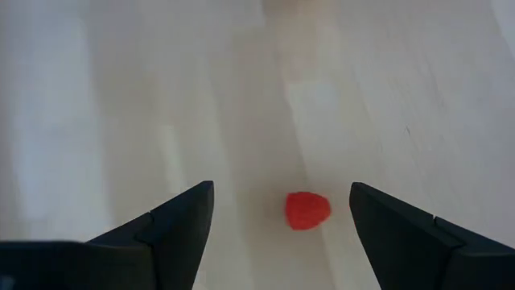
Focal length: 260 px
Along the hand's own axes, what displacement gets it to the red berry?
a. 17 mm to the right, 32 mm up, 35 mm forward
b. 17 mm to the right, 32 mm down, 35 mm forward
b. 17 mm to the right, 32 mm down, 35 mm forward
